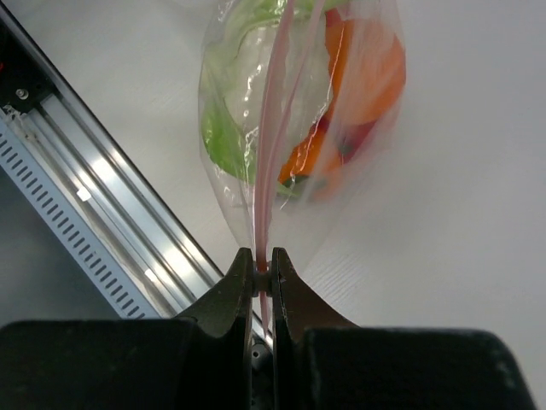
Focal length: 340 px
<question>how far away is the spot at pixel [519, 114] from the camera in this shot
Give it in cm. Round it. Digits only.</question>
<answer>40</answer>
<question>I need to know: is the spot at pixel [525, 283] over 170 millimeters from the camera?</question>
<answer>Yes</answer>
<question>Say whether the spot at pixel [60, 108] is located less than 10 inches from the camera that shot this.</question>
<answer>No</answer>
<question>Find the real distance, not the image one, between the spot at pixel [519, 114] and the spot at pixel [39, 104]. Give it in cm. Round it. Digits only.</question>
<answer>60</answer>
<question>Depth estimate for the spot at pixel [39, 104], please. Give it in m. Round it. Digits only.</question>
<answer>0.43</answer>
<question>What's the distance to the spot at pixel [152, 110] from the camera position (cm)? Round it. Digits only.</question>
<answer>42</answer>
